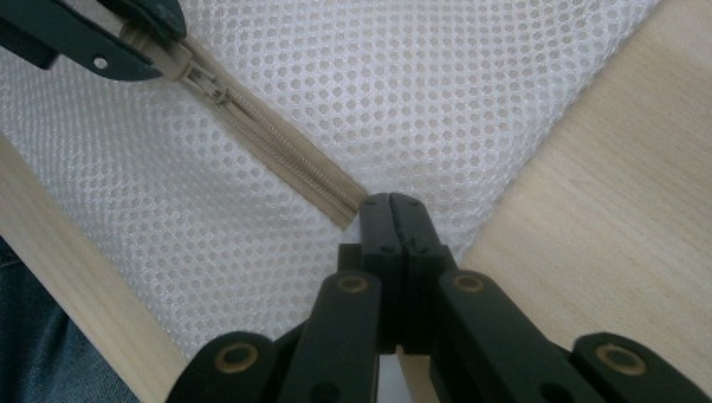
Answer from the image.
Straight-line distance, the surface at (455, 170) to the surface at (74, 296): 14.1 centimeters.
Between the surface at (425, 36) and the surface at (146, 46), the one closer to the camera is the surface at (146, 46).
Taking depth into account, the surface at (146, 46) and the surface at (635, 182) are 14.1 centimeters apart.
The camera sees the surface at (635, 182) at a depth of 10.8 centimeters.
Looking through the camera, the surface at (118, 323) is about 12.8 centimeters away.
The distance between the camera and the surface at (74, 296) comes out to 13.2 centimeters.
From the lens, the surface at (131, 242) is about 12.3 centimeters away.
